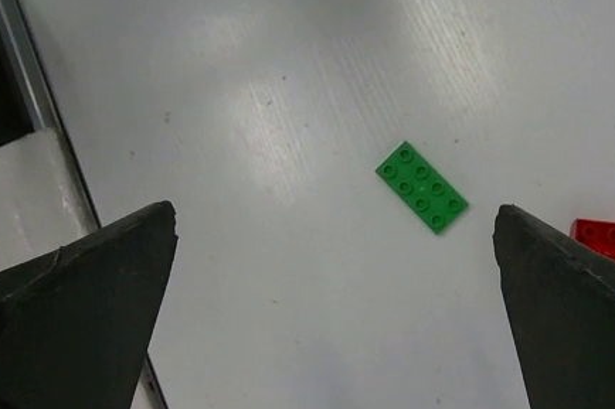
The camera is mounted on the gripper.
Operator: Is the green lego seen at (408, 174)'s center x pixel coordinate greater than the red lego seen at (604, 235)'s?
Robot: no
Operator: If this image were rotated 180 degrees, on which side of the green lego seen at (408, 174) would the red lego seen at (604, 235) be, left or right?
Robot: left
